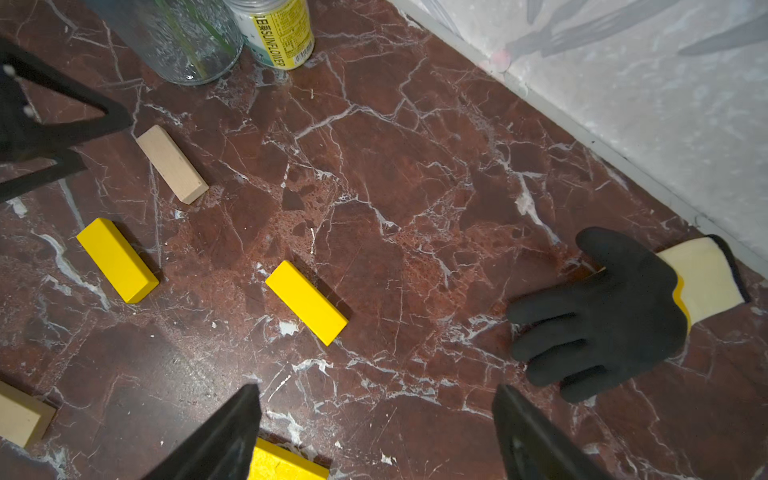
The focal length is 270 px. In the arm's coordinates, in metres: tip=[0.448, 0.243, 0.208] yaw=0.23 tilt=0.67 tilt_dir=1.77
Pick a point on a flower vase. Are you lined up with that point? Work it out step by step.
Flower vase: pixel (183, 41)
Spot straight below the gripper: (373, 331)
Error right in the picture ~ -0.200 m
Error up in the picture ~ 0.275 m
Picture right, in the arm's axes = (cos(yaw), sin(yaw)) = (cos(0.23), sin(0.23)) = (0.974, 0.228)
Picture up, in the arm's axes = (-sin(yaw), cos(yaw)) = (-0.228, 0.974)
Move = error right * picture right + error up * picture up = -0.200 * (0.974, 0.228) + 0.275 * (-0.228, 0.974) = (-0.258, 0.222) m
Goal = tip + move = (0.448, 0.243) + (-0.258, 0.222) = (0.190, 0.465) m
Length of the move = sqrt((-0.258)**2 + 0.222**2) = 0.340 m
Lined up (within 0.02 m)? 0.340 >= 0.02, so no
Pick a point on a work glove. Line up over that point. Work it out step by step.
Work glove: pixel (603, 317)
Spot straight below the gripper: (373, 331)
Error right in the picture ~ 0.226 m
Error up in the picture ~ 0.017 m
Picture right, in the arm's axes = (cos(yaw), sin(yaw)) = (cos(0.23), sin(0.23)) = (0.974, 0.228)
Picture up, in the arm's axes = (-sin(yaw), cos(yaw)) = (-0.228, 0.974)
Move = error right * picture right + error up * picture up = 0.226 * (0.974, 0.228) + 0.017 * (-0.228, 0.974) = (0.216, 0.068) m
Goal = tip + move = (0.448, 0.243) + (0.216, 0.068) = (0.664, 0.311) m
Length of the move = sqrt(0.216**2 + 0.068**2) = 0.226 m
Lined up to begin with (within 0.02 m)? 0.226 >= 0.02, so no
